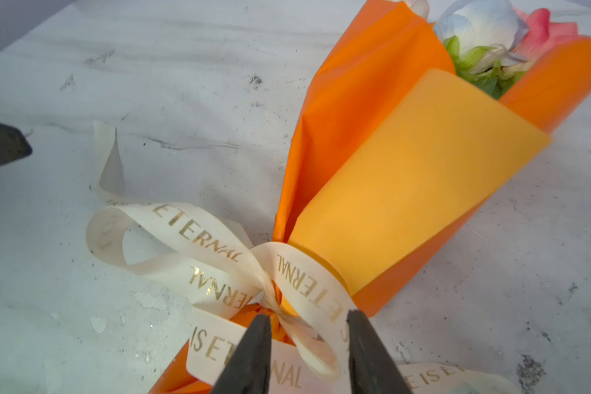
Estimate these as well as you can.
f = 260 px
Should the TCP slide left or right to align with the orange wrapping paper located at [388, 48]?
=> right
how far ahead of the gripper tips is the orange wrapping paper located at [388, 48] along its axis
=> 17 centimeters
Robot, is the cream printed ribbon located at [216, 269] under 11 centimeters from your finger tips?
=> yes
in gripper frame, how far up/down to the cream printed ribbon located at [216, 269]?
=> down 3 centimeters
